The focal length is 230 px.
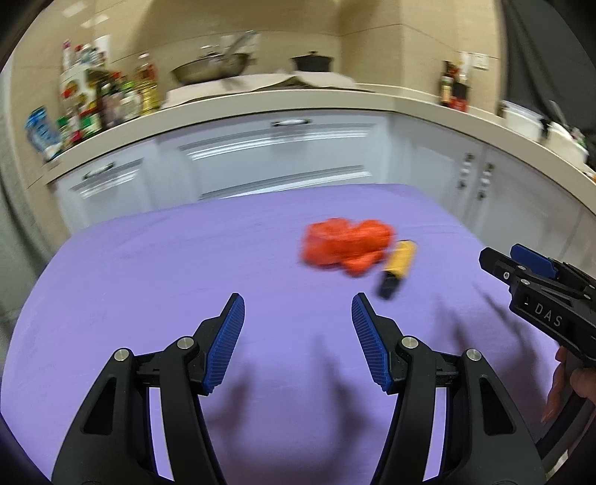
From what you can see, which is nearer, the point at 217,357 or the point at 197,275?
the point at 217,357

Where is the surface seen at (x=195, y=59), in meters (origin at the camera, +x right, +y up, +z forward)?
(-0.502, 0.873, 0.759)

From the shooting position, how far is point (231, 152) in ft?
2.019

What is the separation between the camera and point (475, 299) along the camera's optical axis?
196mm

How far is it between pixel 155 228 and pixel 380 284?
1.115 ft

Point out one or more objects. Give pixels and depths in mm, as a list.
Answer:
- crumpled red wrapper [346,242]: 225 mm
- cluttered counter [261,96]: 541 mm
- purple table [149,269]: 250 mm
- black cap [389,286]: 204 mm

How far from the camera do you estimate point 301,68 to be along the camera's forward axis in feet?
2.519

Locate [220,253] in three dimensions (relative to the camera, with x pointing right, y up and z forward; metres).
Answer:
(-0.098, -0.014, 0.274)

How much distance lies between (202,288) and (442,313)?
252mm

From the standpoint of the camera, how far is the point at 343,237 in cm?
22.5

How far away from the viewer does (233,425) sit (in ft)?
0.399

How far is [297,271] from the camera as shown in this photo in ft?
0.815

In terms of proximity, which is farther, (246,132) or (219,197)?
(219,197)

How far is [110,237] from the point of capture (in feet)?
1.009

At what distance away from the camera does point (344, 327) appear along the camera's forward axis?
19.1cm

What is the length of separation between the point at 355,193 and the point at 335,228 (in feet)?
0.619

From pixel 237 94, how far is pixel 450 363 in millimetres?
671

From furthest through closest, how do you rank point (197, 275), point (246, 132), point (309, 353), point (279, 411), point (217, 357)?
point (246, 132) → point (197, 275) → point (309, 353) → point (279, 411) → point (217, 357)
